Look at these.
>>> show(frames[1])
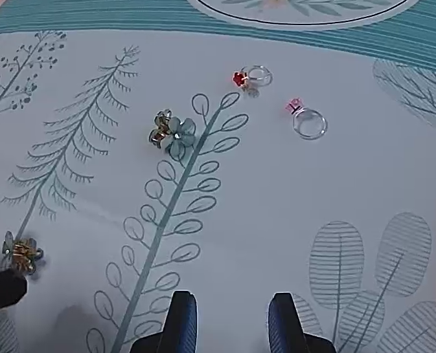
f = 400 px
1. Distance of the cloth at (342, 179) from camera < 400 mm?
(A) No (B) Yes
B
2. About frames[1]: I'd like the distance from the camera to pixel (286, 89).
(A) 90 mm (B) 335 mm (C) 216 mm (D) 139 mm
C
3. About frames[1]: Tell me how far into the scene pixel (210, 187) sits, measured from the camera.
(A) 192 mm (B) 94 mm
A
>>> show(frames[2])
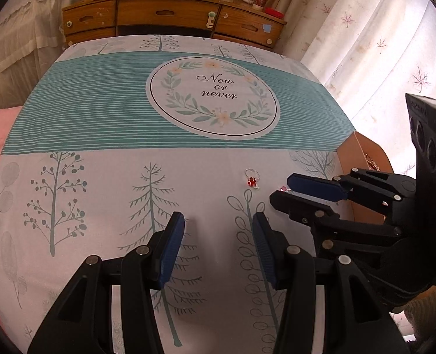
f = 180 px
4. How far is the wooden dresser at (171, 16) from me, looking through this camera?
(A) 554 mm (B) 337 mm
A
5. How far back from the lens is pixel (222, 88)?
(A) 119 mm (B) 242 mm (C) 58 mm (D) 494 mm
B
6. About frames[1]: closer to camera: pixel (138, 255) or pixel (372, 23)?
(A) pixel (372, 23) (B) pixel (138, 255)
B
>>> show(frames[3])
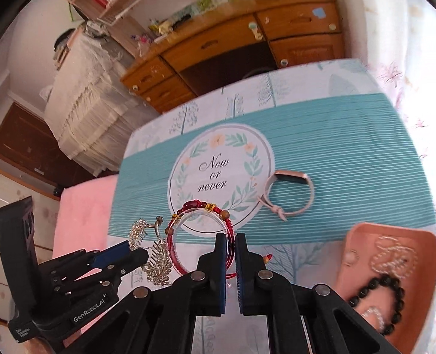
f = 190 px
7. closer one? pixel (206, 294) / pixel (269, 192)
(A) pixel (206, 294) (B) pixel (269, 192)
A
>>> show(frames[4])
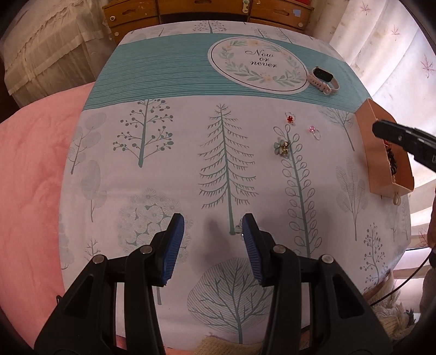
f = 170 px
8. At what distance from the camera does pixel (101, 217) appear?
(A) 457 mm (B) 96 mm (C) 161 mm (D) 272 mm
C
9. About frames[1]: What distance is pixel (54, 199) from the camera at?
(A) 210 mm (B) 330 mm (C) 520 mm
A
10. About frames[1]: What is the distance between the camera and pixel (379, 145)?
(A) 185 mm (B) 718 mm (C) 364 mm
A
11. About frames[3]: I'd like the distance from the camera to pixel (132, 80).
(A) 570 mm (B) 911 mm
B
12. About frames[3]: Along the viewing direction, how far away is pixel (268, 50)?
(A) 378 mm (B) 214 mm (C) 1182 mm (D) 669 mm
D
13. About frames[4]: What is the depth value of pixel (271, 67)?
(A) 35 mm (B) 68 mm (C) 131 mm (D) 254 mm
D
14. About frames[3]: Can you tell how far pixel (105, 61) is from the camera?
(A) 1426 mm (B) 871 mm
B
